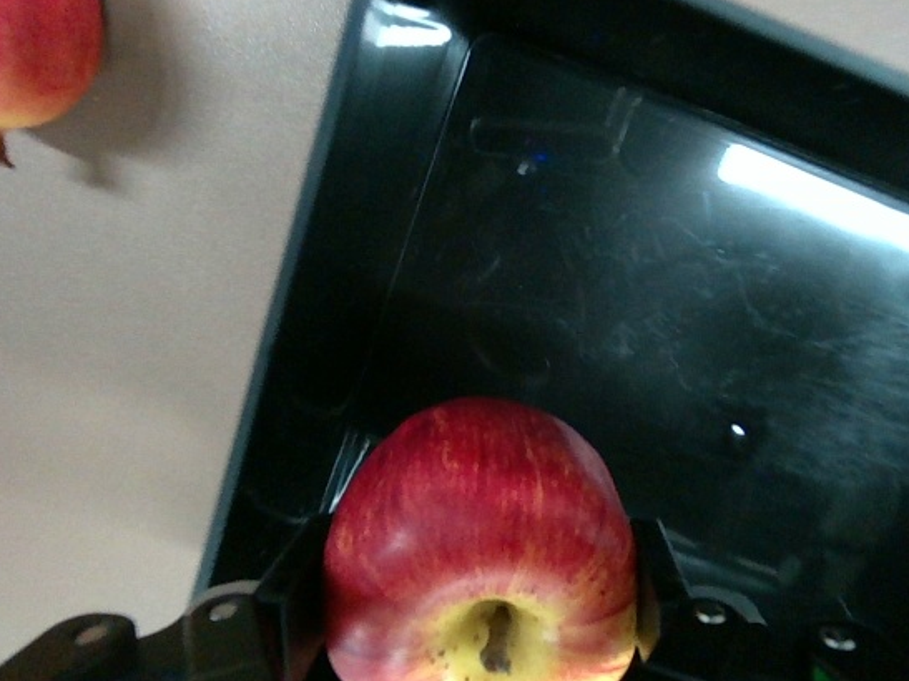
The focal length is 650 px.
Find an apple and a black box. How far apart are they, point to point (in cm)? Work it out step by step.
Apple: pixel (481, 540), depth ≈ 12.2 cm
Black box: pixel (653, 279), depth ≈ 24.5 cm
Difference in the image plane ≈ 8.1 cm
Depth difference = 24.5 - 12.2 = 12.3 cm
Distance = √(difference in the image plane² + depth difference²) = √(8.1² + 12.3²) = 14.7 cm
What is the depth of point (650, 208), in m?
0.238
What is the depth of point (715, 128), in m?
0.229
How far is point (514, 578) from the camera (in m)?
0.123
